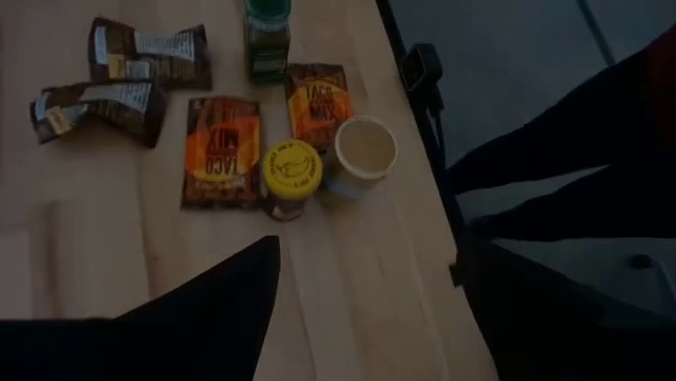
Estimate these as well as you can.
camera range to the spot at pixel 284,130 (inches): 16
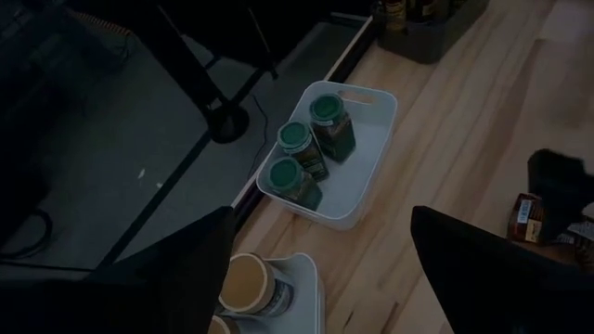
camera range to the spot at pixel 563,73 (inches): 17
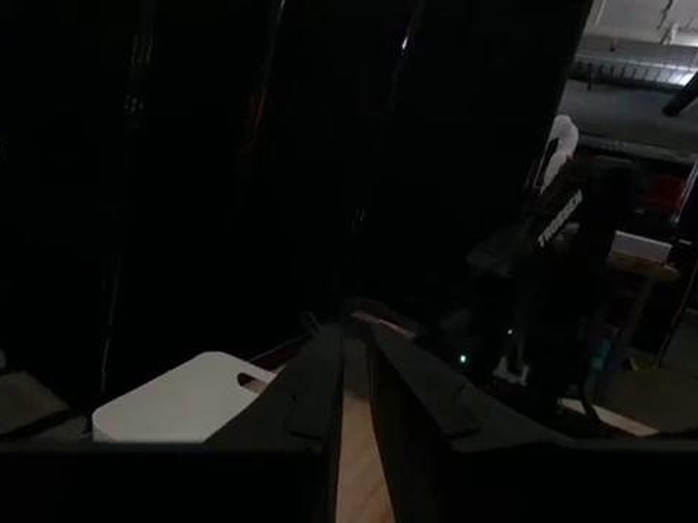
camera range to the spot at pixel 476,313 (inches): 23
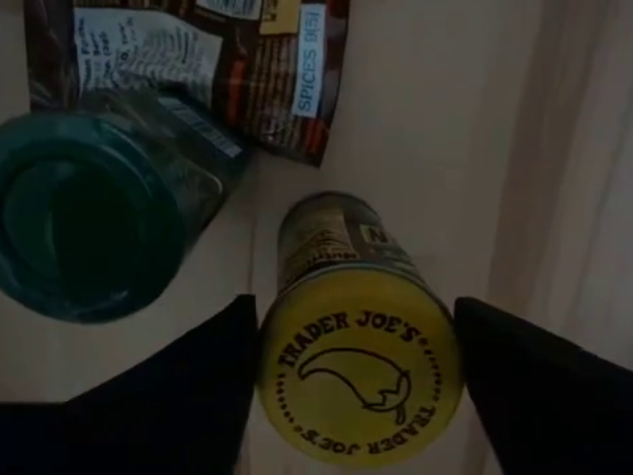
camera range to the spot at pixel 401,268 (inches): 4
